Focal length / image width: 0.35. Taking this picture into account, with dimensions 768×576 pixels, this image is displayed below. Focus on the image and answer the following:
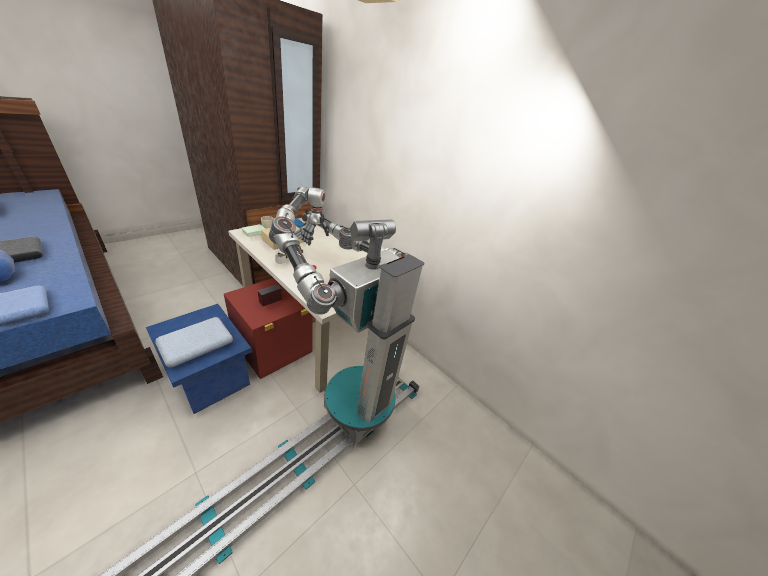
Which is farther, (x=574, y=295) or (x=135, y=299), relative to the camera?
(x=135, y=299)

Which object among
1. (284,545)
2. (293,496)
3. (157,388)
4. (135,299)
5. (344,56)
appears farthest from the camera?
(135,299)

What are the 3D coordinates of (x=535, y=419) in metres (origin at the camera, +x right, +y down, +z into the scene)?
(0.974, 0.846, 1.880)

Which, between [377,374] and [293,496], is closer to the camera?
[377,374]

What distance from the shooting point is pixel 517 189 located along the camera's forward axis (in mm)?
1516

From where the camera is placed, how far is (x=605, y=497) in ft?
5.610

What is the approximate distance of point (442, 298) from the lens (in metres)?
2.114

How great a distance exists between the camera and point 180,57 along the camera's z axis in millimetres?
2168

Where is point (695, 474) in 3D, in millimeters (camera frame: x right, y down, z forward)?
(1447, 866, 1359)

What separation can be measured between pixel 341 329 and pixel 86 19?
3.303 meters

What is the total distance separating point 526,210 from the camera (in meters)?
1.517

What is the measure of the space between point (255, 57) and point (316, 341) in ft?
5.969

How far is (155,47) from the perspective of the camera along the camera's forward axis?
8.993 feet

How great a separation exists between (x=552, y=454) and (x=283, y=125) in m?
2.901

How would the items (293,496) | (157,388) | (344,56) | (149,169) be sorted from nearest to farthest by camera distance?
(293,496), (157,388), (344,56), (149,169)

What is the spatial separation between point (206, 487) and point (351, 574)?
2.744 ft

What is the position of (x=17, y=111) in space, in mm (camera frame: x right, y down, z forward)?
(-2735, -1317, 2182)

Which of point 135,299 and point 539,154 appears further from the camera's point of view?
point 135,299

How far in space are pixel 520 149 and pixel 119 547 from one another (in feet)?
8.529

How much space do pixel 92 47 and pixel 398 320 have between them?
356.3 cm

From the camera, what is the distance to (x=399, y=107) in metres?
1.862

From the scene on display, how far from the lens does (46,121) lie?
8.244 feet

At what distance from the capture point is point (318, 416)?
190.9 centimetres
